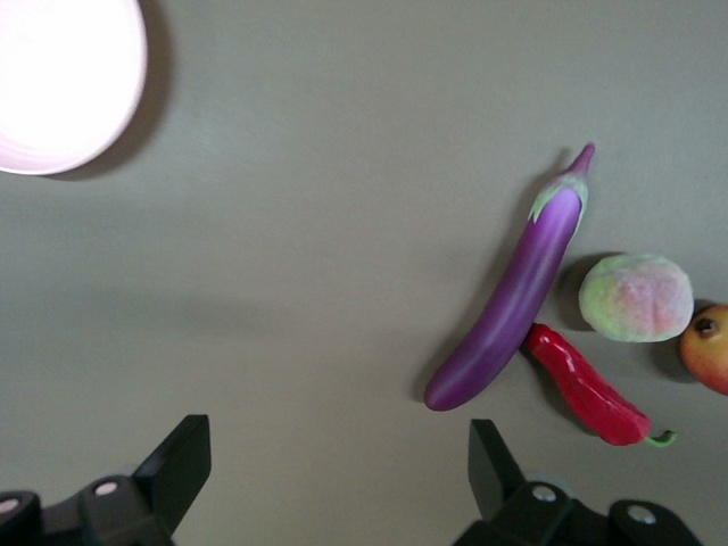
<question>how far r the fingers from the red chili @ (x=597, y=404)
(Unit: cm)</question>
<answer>Roughly 29.0 centimetres</answer>
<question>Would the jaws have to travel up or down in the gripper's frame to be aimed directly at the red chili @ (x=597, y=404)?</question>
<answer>Down</answer>
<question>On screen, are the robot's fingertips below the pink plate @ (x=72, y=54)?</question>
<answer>Yes</answer>
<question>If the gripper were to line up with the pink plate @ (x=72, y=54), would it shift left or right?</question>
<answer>Left</answer>
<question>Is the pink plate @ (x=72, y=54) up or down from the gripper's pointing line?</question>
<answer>Up</answer>
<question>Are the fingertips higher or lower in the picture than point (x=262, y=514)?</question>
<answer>Higher</answer>
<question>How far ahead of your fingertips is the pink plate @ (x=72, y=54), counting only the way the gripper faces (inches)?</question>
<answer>Roughly 8.1 inches</answer>
